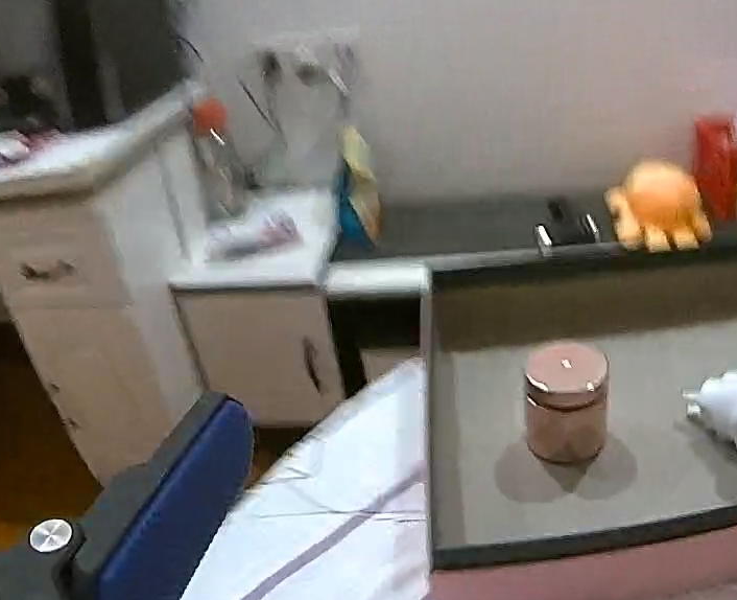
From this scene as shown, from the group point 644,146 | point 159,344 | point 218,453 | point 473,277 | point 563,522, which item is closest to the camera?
point 218,453

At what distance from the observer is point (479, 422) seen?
0.386 metres

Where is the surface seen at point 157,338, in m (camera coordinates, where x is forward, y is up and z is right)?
(1.158, -0.078, -0.396)

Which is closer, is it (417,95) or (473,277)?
(473,277)

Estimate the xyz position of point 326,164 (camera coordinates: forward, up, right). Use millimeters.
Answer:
(1440, 302, -100)

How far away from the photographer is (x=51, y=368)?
3.849 ft

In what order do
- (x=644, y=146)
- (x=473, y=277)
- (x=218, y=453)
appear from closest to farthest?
(x=218, y=453)
(x=473, y=277)
(x=644, y=146)

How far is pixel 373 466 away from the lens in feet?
1.223

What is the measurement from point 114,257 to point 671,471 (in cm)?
93.5

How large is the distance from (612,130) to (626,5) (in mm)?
285

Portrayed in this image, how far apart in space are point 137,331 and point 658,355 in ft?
3.023

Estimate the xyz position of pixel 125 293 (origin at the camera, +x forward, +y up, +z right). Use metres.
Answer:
(1.056, 0.001, -0.420)

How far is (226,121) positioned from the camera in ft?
4.373

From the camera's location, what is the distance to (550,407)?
1.065 ft

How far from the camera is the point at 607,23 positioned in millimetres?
1202

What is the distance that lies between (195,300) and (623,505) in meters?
1.029

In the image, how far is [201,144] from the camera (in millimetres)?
1323

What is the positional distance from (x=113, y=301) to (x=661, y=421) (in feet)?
3.113

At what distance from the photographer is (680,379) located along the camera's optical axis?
0.380 m

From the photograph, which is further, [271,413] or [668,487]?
[271,413]

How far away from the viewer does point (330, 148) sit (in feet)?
4.653

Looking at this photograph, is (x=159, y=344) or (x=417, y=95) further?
(x=417, y=95)

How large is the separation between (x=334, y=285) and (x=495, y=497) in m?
0.880
